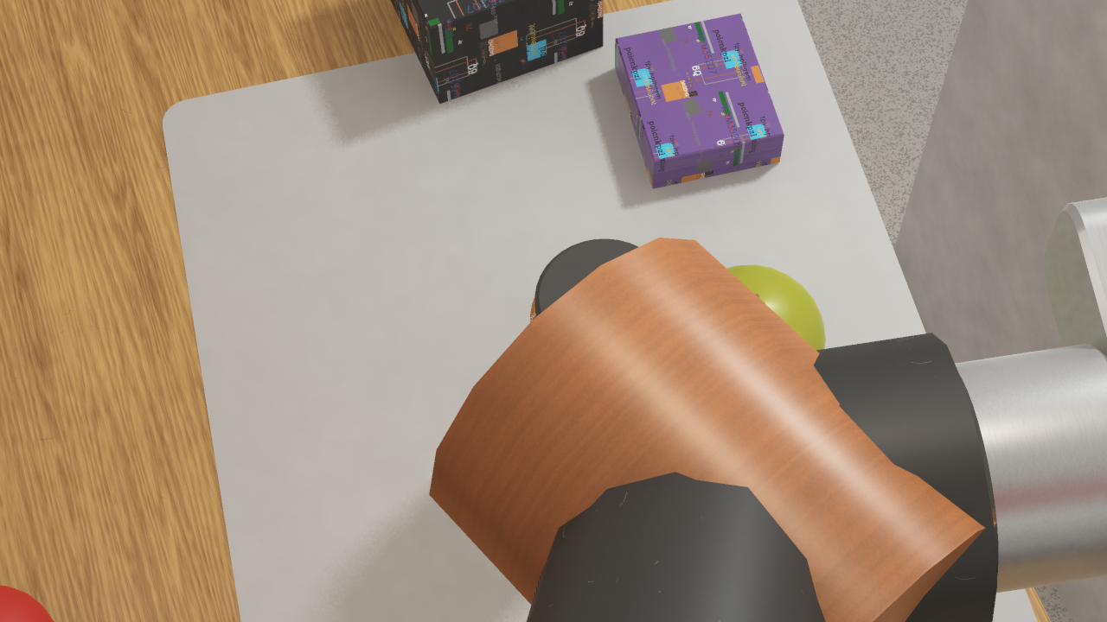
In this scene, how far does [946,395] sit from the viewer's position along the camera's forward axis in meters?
0.460

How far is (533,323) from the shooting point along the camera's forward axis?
465 mm

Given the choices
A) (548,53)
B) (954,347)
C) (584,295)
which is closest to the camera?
(584,295)

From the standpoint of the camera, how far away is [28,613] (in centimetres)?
78.9

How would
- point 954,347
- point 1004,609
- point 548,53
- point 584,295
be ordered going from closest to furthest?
1. point 584,295
2. point 1004,609
3. point 548,53
4. point 954,347

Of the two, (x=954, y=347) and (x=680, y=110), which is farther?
(x=954, y=347)

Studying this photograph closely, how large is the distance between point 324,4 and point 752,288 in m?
0.333

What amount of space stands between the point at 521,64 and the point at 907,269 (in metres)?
1.029

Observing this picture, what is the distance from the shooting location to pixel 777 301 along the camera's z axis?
83.5cm

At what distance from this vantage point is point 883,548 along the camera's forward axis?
43.2 centimetres

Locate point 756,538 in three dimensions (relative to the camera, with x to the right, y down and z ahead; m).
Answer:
(0.050, 0.056, 0.427)

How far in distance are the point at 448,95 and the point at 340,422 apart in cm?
20.4

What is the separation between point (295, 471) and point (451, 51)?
24.2 centimetres

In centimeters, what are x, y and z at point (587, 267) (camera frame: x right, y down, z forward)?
(1.5, -1.9, 76.6)

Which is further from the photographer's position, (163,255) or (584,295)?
(163,255)

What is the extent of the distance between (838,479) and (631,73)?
0.536 meters

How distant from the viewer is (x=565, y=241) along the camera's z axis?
932 millimetres

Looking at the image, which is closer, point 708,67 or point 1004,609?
point 1004,609

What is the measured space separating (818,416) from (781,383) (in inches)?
0.53

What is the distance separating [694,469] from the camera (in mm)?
443

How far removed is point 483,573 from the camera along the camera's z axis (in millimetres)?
844

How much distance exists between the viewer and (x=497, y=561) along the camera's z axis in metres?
0.486

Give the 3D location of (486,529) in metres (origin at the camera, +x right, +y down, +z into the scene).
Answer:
(-0.019, 0.061, 0.481)
